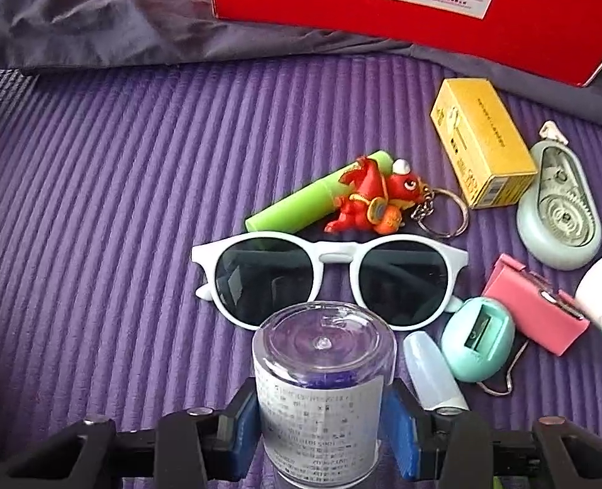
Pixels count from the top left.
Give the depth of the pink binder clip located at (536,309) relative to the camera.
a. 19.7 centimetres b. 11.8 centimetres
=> a
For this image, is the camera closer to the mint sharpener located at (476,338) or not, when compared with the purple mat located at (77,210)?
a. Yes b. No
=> a
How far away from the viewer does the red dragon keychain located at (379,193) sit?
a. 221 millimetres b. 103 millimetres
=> a
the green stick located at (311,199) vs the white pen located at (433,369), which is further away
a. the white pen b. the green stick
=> b
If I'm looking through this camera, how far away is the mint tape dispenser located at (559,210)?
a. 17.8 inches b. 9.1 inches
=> b
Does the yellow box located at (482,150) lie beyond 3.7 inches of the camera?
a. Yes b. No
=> a
